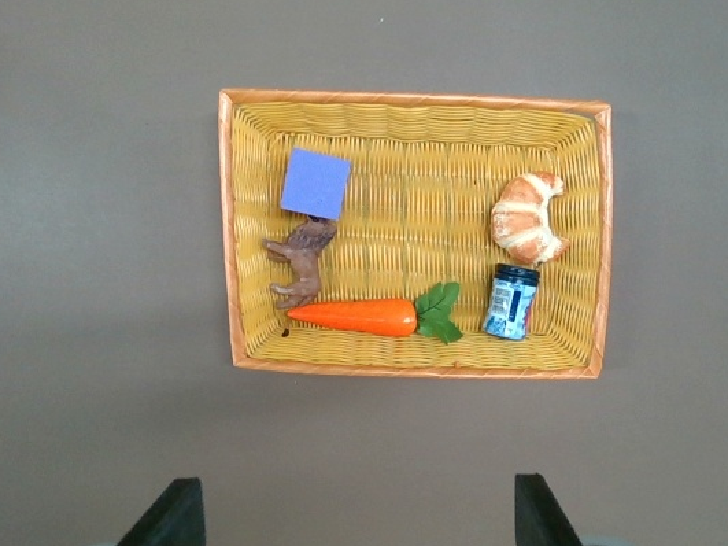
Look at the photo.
### Is it an upward or downward move in the gripper's image to point at the croissant located at (520, 216)?
Up

### how far the carrot located at (395, 316) from gripper fingers
Roughly is fine.
About 42 centimetres

### Which way is the croissant located at (520, 216), left or right of the gripper jaws?
Right

